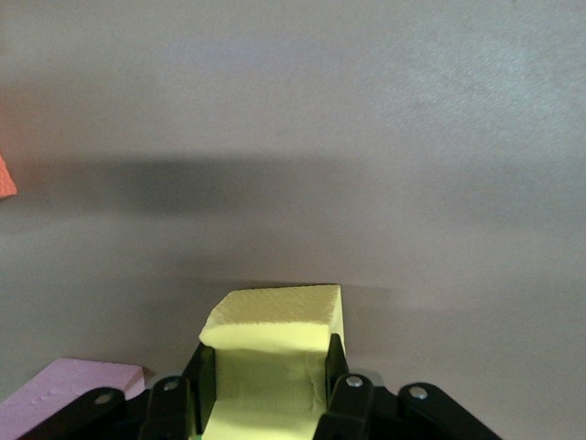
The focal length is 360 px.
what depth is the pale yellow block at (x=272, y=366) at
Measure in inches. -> Looks like 5in.
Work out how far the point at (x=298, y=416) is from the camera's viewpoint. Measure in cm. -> Its depth is about 13cm.
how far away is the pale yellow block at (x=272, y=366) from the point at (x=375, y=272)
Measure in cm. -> They're about 8cm apart.
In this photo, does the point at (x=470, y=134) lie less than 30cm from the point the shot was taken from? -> Yes
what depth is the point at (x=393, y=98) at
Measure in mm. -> 165mm from the camera.
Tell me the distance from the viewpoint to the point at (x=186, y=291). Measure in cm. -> It's 20cm away.
